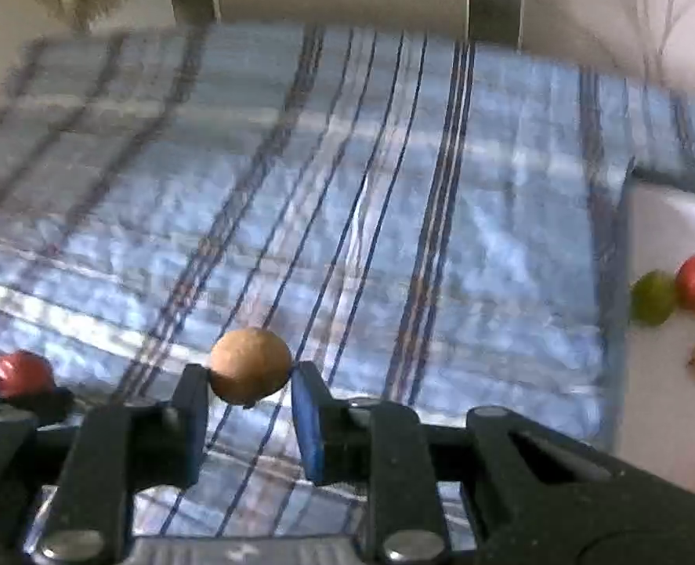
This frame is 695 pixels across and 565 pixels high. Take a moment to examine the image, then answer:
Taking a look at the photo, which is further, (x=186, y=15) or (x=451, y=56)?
(x=186, y=15)

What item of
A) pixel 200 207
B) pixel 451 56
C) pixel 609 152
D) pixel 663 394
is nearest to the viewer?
pixel 663 394

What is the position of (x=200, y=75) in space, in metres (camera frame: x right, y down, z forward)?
(-0.123, -0.179, 0.470)

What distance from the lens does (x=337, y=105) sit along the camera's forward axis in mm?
438

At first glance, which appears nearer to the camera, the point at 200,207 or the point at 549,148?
the point at 200,207

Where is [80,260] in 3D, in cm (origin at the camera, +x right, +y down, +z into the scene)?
(-16.4, -1.2, 33.4)

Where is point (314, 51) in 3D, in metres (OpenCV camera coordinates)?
(-0.023, -0.192, 0.461)

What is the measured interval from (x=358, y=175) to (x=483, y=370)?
16.6 cm

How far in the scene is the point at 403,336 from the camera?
0.293 meters

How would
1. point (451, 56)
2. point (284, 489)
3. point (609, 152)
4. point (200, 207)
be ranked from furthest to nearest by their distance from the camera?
point (451, 56)
point (609, 152)
point (200, 207)
point (284, 489)

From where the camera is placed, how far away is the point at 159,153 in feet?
1.349

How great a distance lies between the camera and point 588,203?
0.361 meters

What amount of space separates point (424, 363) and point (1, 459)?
0.765 ft

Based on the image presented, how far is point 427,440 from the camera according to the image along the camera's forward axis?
8.9 cm

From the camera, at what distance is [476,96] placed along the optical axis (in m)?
0.436

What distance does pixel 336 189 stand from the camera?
0.375 meters

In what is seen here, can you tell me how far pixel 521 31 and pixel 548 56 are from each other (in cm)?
4.1

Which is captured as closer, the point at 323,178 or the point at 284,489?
the point at 284,489

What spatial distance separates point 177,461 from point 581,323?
256mm

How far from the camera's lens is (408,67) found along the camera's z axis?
0.450 metres

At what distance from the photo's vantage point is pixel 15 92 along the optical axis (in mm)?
499

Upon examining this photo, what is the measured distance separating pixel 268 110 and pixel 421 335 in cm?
23.8

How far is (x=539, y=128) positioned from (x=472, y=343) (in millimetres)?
213
